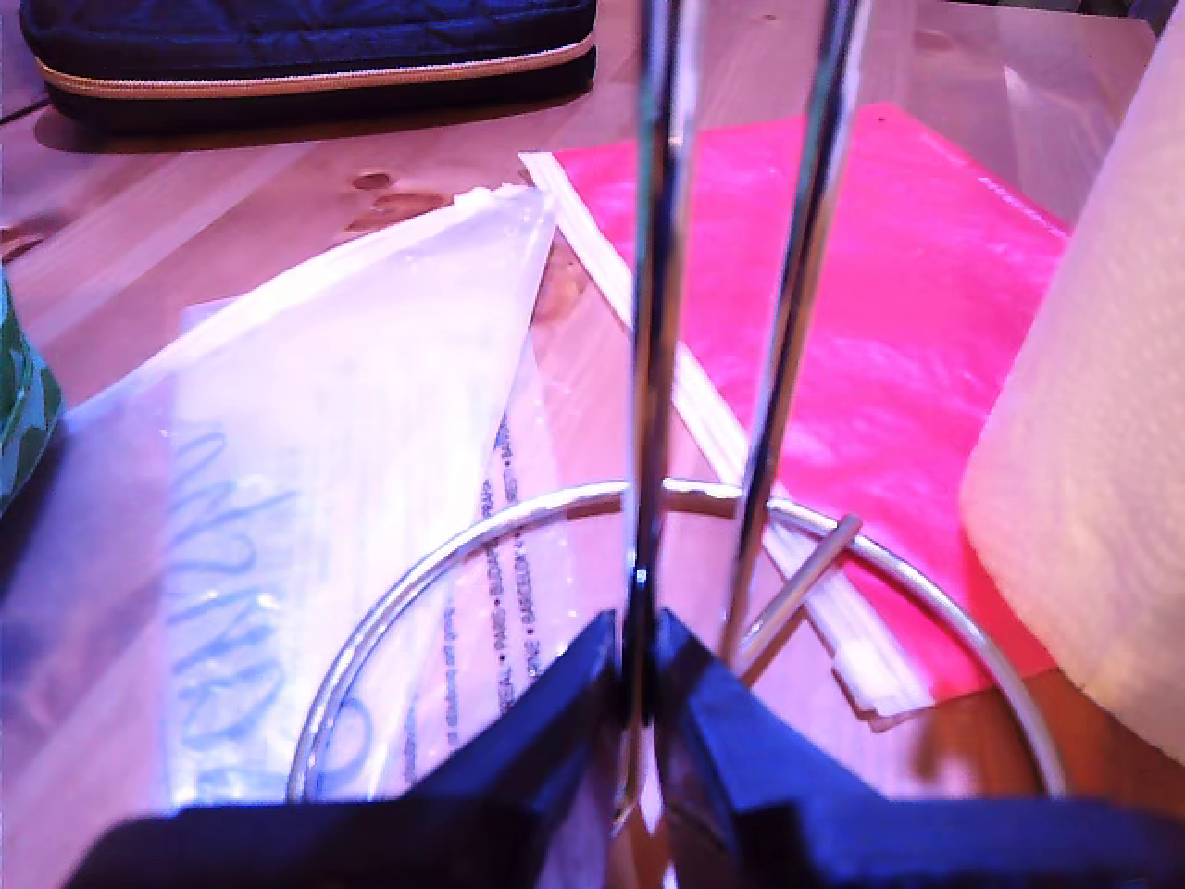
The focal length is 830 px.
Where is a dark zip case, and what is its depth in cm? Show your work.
Pixel: (317, 45)
Edges: (37, 67), (595, 67)
Apparent span = 595 - 37 = 558 px
True span ~ 23.0 cm
Distance = focal length * true span / apparent span = 830 * 23.0 / 558 = 34.2 cm
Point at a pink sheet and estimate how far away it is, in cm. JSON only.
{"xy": [926, 299], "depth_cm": 26.5}
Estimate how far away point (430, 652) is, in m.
0.170
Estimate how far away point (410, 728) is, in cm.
15.8
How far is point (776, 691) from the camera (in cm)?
16.5
